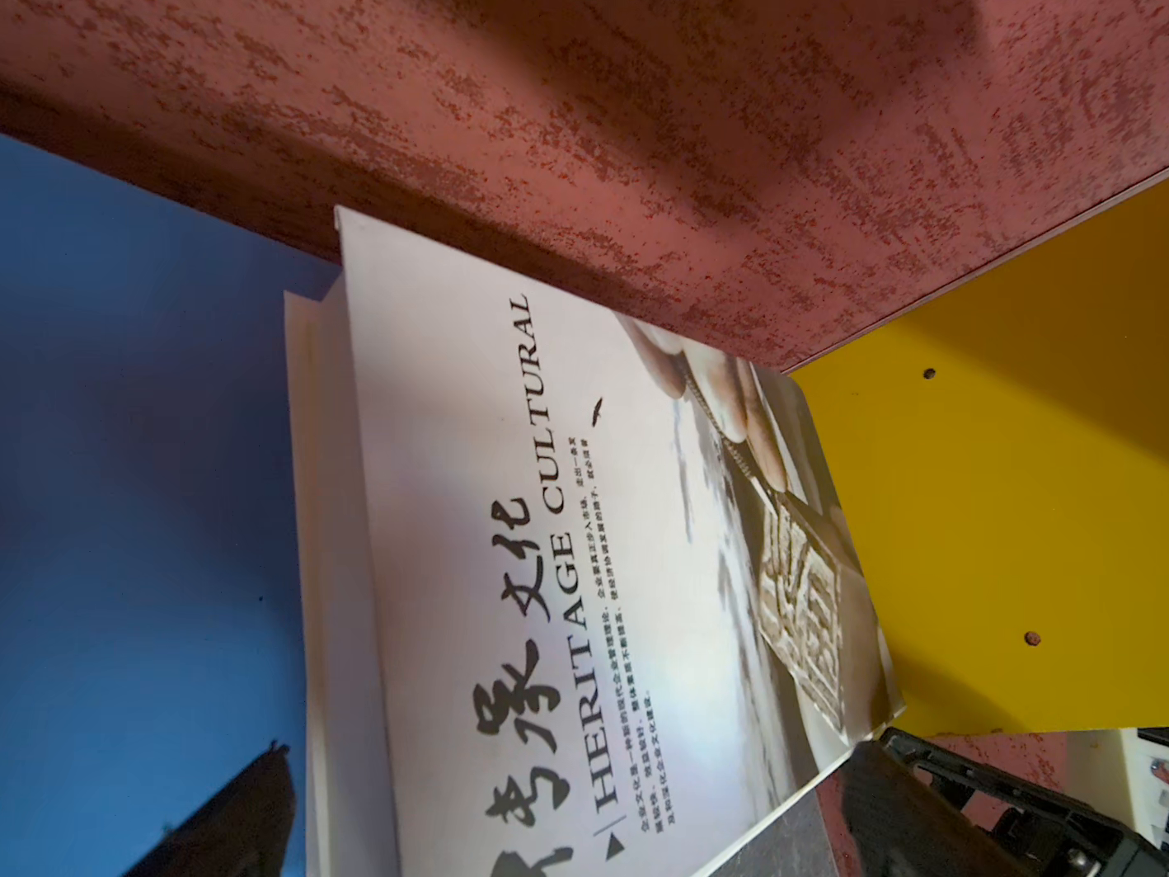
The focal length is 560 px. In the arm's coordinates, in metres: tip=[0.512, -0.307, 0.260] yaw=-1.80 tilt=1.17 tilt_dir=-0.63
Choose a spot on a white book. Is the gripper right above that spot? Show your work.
White book: at (600, 657)
Spot straight below the gripper: (472, 782)
Error right in the image ≈ 0.037 m
Error up in the image ≈ 0.028 m
Image right, in the arm's axes = (cos(yaw), sin(yaw)) = (cos(-1.80), sin(-1.80)) = (-0.227, -0.974)
Image up, in the arm's axes = (-sin(yaw), cos(yaw)) = (0.974, -0.227)
Move = error right × image right + error up × image up = 0.037 × (-0.227, -0.974) + 0.028 × (0.974, -0.227) = (0.019, -0.042) m
New position = tip + move = (0.512, -0.307) + (0.019, -0.042) = (0.531, -0.349) m
Length of the move = √(0.019² + (-0.042)²) = 0.046 m
Lined up (within 0.02 m)? 0.046 ≥ 0.02, so no
